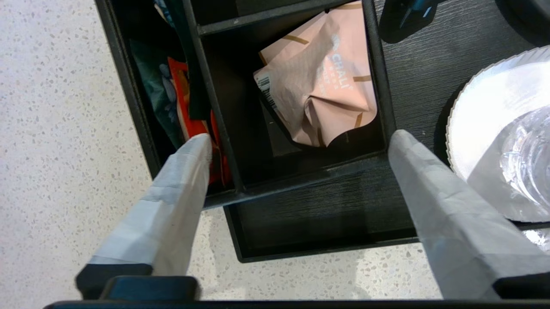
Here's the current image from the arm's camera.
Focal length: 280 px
Q1. How far is the spot at pixel (502,237) from me, looking through this camera?
A1. 73 mm.

Q2. How far is the spot at pixel (295,290) from me, looking through this camera?
A2. 238 mm.

Q3. How far is the spot at pixel (365,261) from me, looking through this camera?
A3. 220 mm.

